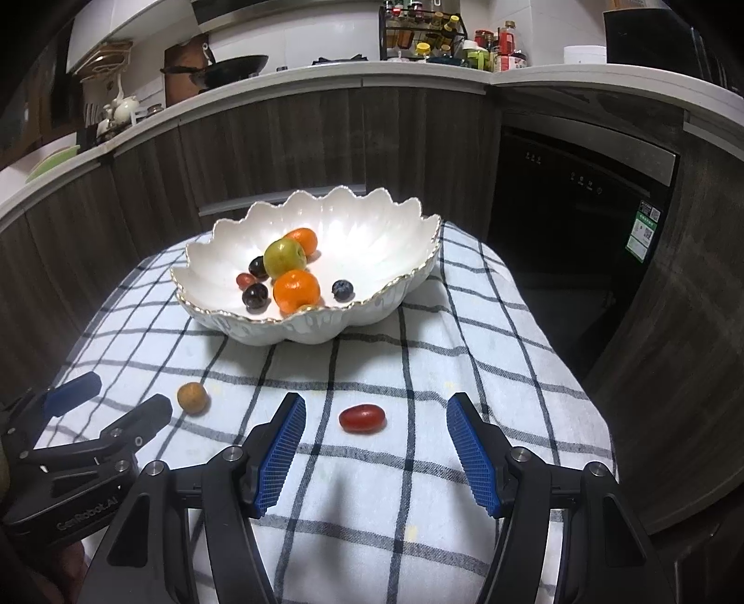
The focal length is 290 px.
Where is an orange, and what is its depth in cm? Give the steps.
Position in the image: (295, 290)
Edge pixels: (273, 298), (317, 281)
Size in pixels = √((317 − 273)² + (298 − 281)²) = 47 px
True size ≈ 4.4 cm
Distance from the camera = focal length × true size ÷ size in pixels = 290 × 4.4 ÷ 47 = 27.1 cm
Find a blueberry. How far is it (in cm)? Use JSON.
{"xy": [342, 290], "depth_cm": 27.5}
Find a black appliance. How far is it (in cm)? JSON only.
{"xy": [582, 193], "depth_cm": 38.9}
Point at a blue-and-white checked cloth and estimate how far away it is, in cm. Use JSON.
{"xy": [378, 519], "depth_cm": 13.6}
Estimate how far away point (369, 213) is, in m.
0.364
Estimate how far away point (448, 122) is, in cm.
67.3
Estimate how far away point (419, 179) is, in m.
0.796
